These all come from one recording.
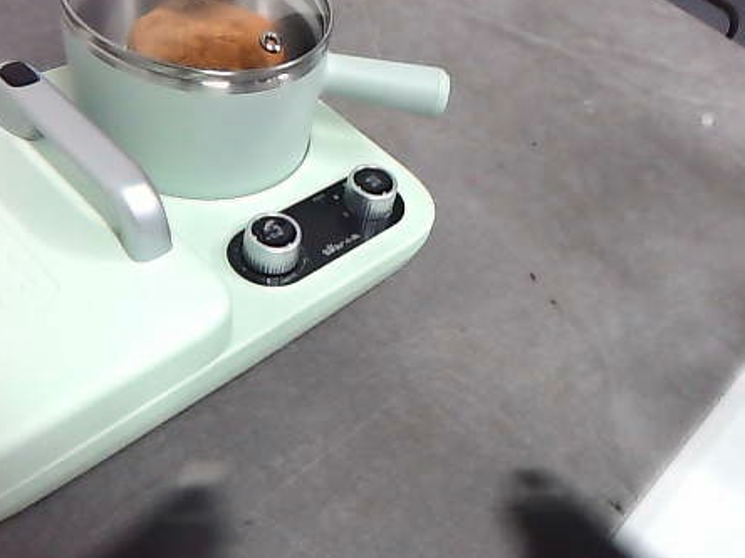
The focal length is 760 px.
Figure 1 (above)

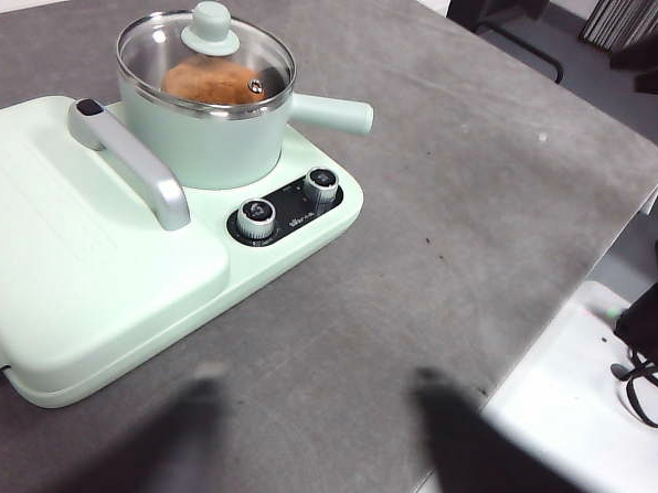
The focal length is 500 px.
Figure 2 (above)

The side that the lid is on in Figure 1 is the left.
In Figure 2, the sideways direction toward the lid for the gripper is left.
